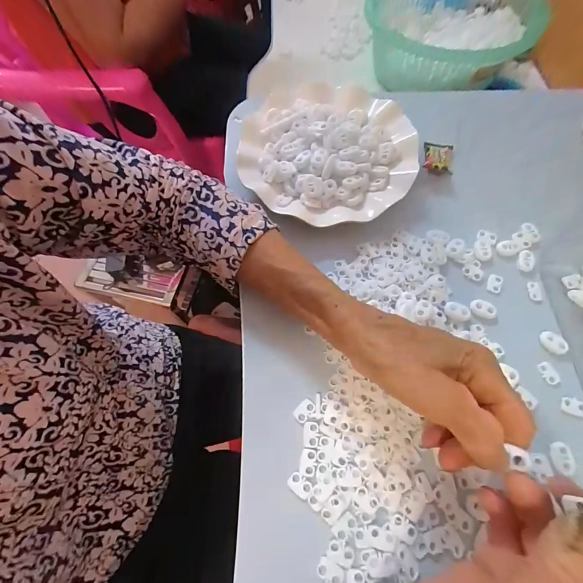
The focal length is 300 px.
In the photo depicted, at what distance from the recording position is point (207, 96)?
1.207 meters

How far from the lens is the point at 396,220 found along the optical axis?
29.6 centimetres

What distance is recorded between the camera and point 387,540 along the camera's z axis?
0.685 feet

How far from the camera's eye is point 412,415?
0.236 m

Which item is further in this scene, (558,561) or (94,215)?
(94,215)

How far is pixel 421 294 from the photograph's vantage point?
276 mm

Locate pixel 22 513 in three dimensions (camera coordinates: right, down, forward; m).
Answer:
(-0.180, 0.149, 0.201)

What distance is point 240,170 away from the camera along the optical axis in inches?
12.08

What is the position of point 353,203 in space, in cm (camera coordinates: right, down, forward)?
(6.2, -8.7, 29.9)

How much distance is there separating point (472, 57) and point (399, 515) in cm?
50.7

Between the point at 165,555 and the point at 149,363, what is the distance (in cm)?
26.4

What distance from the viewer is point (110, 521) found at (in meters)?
0.284

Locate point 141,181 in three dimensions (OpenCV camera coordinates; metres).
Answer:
(-0.119, -0.087, 0.238)

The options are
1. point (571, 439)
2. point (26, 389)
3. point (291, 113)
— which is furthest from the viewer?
point (291, 113)

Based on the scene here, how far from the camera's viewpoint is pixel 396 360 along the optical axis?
0.567 ft

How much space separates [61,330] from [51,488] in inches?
4.65

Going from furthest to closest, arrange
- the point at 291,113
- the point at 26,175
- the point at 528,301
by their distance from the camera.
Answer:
the point at 291,113, the point at 528,301, the point at 26,175

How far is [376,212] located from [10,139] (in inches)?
10.59

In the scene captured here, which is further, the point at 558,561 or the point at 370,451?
the point at 370,451

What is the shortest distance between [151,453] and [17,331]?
0.196 m

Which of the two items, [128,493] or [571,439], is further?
[128,493]

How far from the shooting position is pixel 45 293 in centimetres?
21.9

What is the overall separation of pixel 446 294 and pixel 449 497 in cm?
16.1
